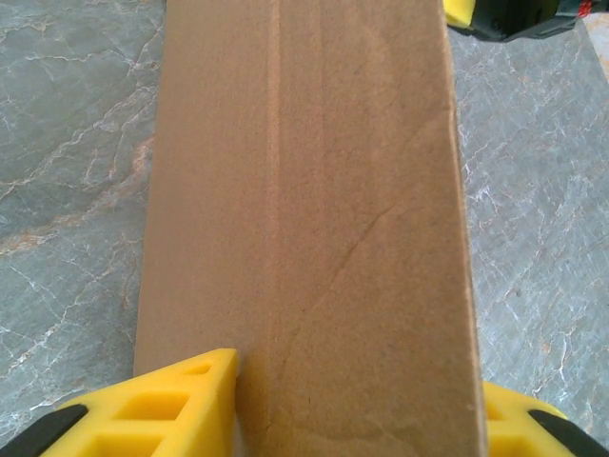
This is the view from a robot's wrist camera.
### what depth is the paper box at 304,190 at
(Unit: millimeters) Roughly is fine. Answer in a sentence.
The paper box at 304,190 lies at roughly 90 millimetres from the camera.

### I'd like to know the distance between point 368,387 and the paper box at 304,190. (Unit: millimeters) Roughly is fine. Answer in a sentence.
As the crow flies, point 368,387 to the paper box at 304,190 is 46 millimetres.

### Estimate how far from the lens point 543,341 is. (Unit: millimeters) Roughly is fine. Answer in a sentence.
Looking through the camera, point 543,341 is about 364 millimetres away.

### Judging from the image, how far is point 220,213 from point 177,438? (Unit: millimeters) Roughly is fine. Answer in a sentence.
Between point 220,213 and point 177,438, the distance is 87 millimetres.

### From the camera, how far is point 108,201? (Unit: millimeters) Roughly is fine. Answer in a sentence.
Seen from the camera, point 108,201 lies at a depth of 220 millimetres.

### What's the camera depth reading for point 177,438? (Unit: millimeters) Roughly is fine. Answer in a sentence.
Looking through the camera, point 177,438 is about 56 millimetres away.

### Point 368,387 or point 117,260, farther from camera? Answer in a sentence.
Between point 368,387 and point 117,260, the more distant from the lens is point 117,260.

